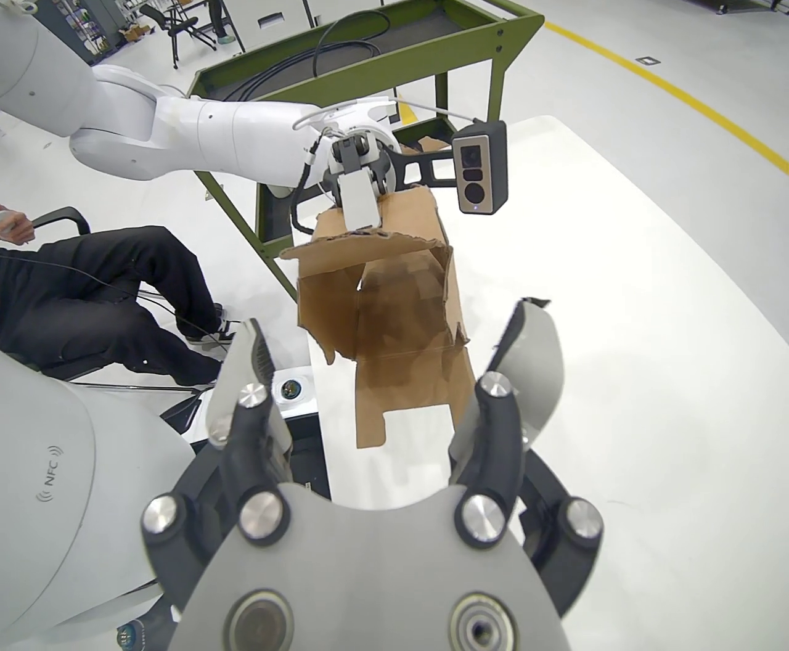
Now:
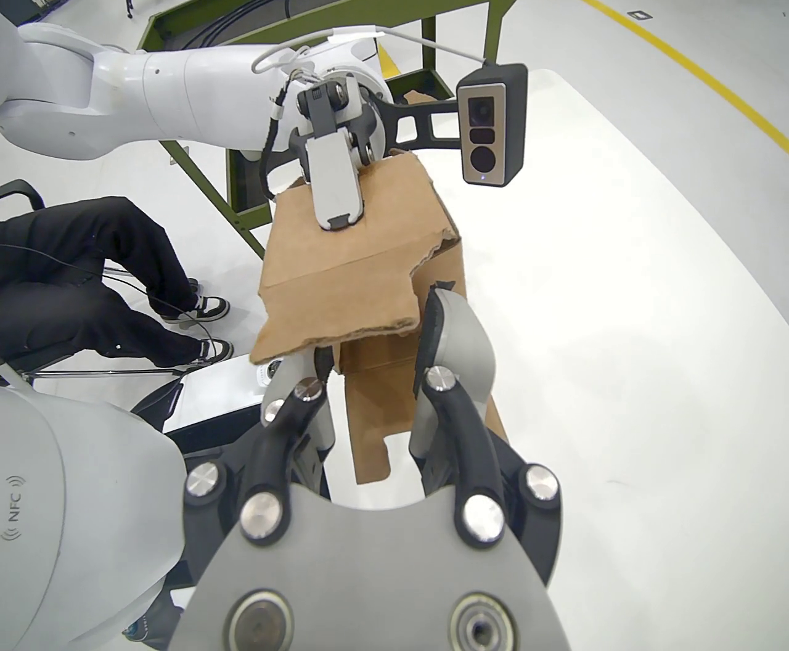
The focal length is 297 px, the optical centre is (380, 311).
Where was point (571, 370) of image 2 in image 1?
[568, 388]
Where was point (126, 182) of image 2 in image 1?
[165, 213]
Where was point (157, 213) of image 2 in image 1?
[191, 242]
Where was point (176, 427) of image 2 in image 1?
[191, 441]
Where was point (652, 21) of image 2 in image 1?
[660, 65]
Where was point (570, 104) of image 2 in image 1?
[568, 145]
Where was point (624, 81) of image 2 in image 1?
[632, 122]
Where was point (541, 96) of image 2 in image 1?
[541, 139]
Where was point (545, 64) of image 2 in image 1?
[549, 109]
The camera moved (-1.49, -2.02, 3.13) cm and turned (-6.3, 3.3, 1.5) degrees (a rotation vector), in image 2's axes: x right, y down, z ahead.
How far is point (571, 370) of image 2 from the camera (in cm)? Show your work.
Match in image 1: (568, 388)
Lens distortion: too large to triangulate
Estimated depth ≈ 34.0 cm
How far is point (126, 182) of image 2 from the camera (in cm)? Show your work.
Match in image 1: (165, 213)
Lens distortion: too large to triangulate
Estimated depth ≈ 165.8 cm
